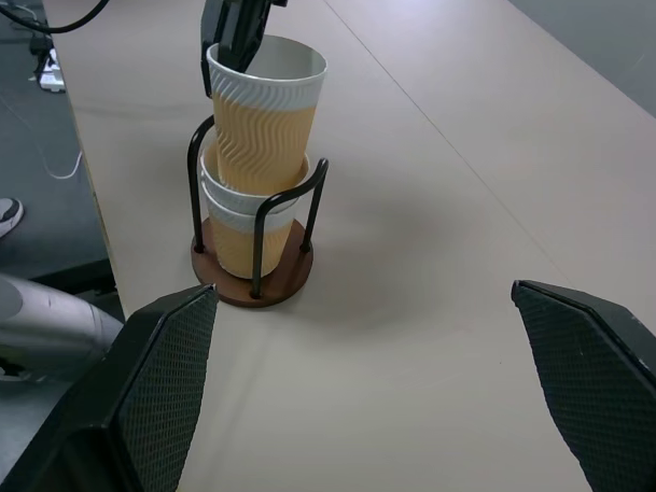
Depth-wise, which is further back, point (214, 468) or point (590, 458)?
point (214, 468)
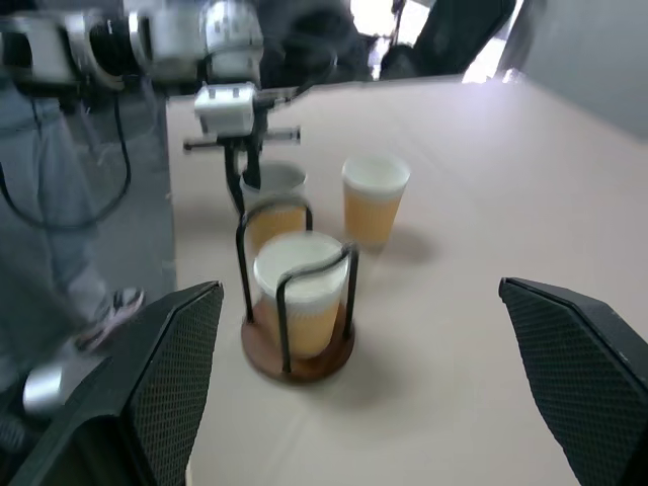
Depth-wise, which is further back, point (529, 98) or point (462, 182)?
point (529, 98)
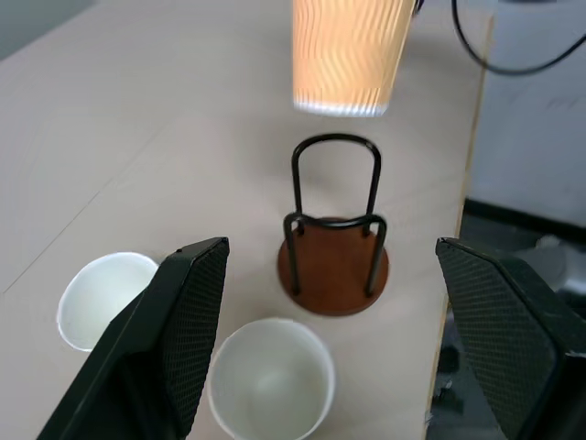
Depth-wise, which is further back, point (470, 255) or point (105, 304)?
point (105, 304)
